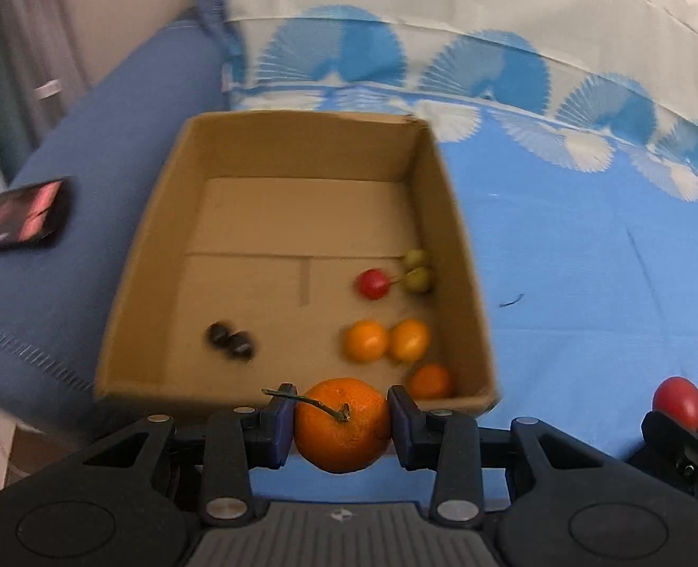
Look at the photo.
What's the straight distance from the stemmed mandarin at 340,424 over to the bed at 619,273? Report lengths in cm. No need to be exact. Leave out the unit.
53
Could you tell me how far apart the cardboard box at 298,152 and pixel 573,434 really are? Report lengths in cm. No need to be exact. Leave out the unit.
45
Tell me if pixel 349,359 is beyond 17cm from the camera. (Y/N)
Y
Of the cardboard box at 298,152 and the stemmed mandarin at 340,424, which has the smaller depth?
stemmed mandarin
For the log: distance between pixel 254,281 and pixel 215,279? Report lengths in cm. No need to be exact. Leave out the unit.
4
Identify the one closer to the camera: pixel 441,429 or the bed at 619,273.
pixel 441,429
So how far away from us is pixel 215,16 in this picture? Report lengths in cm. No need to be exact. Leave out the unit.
55
